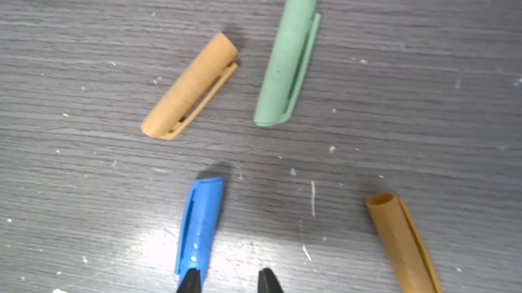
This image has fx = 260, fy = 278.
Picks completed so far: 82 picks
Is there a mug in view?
No, there isn't one

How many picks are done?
82 picks

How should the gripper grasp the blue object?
Gently, across its narrow sides

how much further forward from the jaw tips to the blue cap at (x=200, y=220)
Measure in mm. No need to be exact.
34 mm

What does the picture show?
Four slim tube-shaped pieces that look like pen caps, in orange-brown, green and blue, lie scattered on a scuffed, dark wood-grain surface.

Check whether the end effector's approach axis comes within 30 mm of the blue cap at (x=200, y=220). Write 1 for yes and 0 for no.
1

